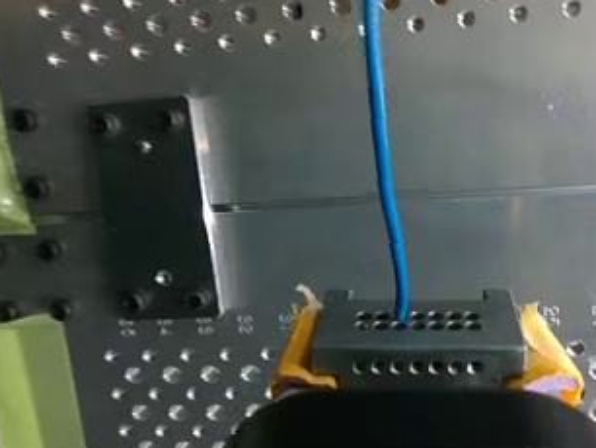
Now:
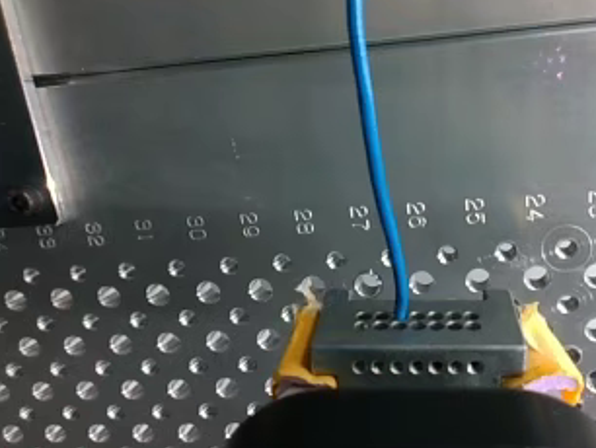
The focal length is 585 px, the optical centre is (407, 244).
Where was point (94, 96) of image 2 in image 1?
[257, 221]
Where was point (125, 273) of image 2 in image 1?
[267, 355]
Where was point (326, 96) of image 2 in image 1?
[438, 227]
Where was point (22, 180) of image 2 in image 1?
[197, 283]
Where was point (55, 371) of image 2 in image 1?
[197, 432]
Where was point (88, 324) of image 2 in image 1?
[230, 395]
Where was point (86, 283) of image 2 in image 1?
[232, 362]
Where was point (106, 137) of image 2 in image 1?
[263, 251]
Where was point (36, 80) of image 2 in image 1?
[213, 208]
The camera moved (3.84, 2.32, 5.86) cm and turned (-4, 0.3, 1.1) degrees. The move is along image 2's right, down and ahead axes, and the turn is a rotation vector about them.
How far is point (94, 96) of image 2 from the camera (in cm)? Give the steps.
Same point in image 1: (257, 221)
Lens distortion: small
With the camera's turn undone = (257, 221) rotated by (4, -0.3, -1.1) degrees = (252, 183)
Shift in x = 252 - 94 = 158 px
Pixels from centre = 252 - 407 = -155 px
Depth = (focal length * move right - pixels from centre * move ahead) / shift = (585 * 3.84 - (-155) * 5.86) / 158 = (2246.4 - (-908.3)) / 158 = 3154.7 / 158 = 20.0 cm
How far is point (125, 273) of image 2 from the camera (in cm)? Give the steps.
Same point in image 1: (267, 355)
Lens distortion: small
With the camera's turn undone = (267, 355) rotated by (4, -0.3, -1.1) degrees = (267, 316)
Shift in x = 267 - 125 = 142 px
Pixels from centre = 267 - 407 = -140 px
Depth = (focal length * move right - pixels from centre * move ahead) / shift = (585 * 3.84 - (-140) * 5.86) / 142 = (2246.4 - (-820.4)) / 142 = 3066.8 / 142 = 21.6 cm
